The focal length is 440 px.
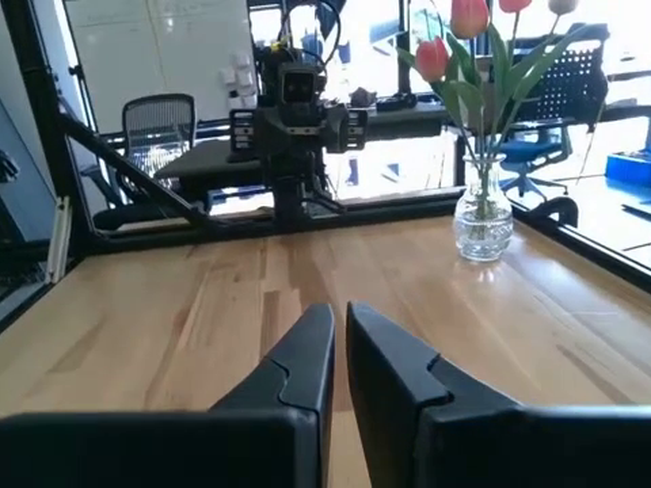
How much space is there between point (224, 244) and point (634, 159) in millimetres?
3950

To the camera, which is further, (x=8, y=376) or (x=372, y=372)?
(x=8, y=376)

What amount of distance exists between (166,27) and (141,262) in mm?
2828

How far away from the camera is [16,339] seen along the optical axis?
18.87 inches

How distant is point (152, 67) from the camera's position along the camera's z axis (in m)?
2.999

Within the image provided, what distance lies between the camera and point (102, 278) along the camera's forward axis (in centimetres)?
63.5

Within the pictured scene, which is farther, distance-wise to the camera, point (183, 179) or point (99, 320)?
point (183, 179)

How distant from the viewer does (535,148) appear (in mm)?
3494

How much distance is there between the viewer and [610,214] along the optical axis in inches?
127.23

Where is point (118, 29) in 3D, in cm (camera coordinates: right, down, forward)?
(-141.2, -146.6, 290.0)

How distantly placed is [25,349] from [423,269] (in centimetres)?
47.9

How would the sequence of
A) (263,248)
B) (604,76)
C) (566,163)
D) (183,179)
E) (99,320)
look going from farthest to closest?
(566,163) → (604,76) → (183,179) → (263,248) → (99,320)

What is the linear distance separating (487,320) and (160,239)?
53.9 cm

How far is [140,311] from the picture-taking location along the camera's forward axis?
1.729 ft

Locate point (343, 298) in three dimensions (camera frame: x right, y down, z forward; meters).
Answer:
(0.021, 0.064, 0.520)

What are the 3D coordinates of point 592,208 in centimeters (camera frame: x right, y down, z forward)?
(198.9, -27.0, 338.6)

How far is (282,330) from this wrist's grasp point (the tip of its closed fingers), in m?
0.364

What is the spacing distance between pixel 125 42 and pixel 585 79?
9.216 ft

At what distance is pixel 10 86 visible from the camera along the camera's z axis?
2.892m

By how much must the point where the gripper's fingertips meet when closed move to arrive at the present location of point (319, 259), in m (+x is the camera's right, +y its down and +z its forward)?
(-0.014, 0.004, 0.529)

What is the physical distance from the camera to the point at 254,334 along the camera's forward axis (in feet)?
1.504

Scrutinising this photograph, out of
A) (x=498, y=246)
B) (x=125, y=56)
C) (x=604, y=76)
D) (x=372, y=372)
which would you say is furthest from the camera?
(x=125, y=56)

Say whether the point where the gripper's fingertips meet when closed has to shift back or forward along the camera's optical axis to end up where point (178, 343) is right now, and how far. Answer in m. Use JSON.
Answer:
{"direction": "forward", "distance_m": 0.341}

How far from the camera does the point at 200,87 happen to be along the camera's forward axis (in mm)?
3086

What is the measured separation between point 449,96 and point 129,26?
10.068 ft

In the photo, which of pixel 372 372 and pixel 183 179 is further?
pixel 183 179

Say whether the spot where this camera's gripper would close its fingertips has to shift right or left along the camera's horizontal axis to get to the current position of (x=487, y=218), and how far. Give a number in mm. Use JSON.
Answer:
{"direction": "right", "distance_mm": 202}
